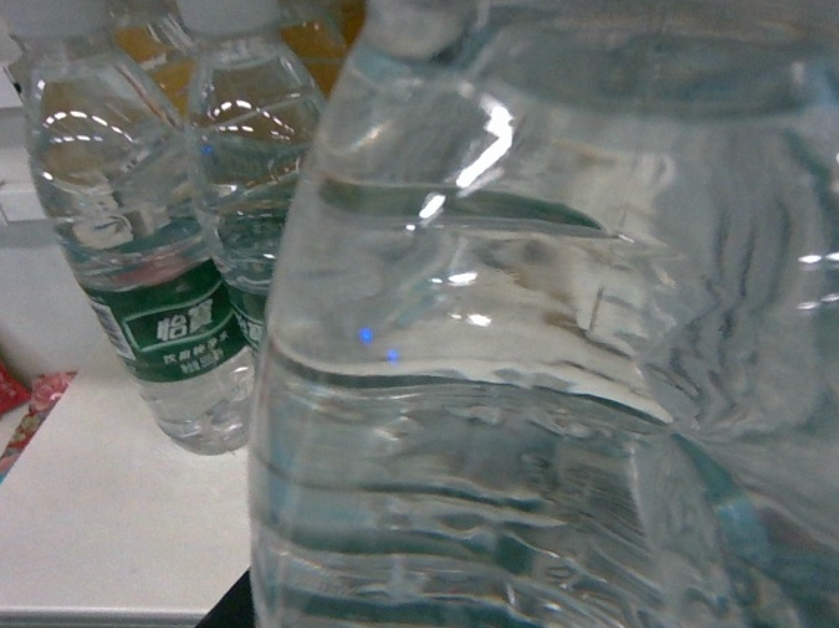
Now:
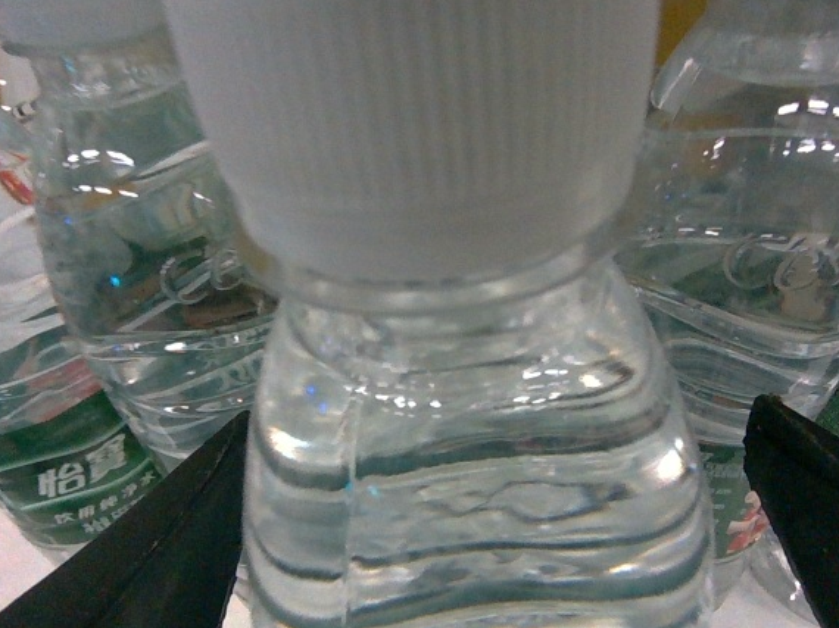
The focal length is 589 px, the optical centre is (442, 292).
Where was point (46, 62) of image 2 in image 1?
[209, 42]
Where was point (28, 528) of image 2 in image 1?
[144, 368]
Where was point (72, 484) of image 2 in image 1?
[178, 332]
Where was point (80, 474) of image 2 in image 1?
[184, 324]
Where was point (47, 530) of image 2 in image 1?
[157, 369]
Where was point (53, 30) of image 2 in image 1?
[218, 24]
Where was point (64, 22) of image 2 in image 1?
[224, 20]
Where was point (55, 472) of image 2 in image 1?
[169, 321]
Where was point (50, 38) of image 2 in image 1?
[215, 28]
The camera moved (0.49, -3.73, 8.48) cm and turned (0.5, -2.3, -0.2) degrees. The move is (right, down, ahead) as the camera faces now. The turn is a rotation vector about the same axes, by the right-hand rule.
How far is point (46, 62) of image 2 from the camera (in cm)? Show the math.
Same point in image 1: (209, 42)
Lens distortion: small
Without the rotation = (209, 42) rotated by (-0.5, 2.3, 0.2) degrees = (238, 51)
Disparity in x = 238 - 46 = 192 px
Pixels from centre = 238 - 442 = -204 px
Depth = (focal length * move right - pixels from centre * move ahead) / disparity = (589 * 0.49 - (-204) * 8.48) / 192 = (288.61 - (-1729.92)) / 192 = 2018.53 / 192 = 10.5 cm
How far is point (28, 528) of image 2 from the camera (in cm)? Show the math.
Same point in image 1: (144, 368)
Lens distortion: small
Without the rotation = (144, 368) rotated by (-0.5, 2.3, 0.2) degrees = (173, 371)
Disparity in y = 371 - 528 = -157 px
Pixels from centre = 371 - 292 = 79 px
Depth = (focal length * move down - pixels from centre * move ahead) / disparity = (589 * (-3.73) - 79 * 8.48) / (-157) = (-2196.97 - 669.92) / (-157) = -2866.89 / (-157) = 18.3 cm
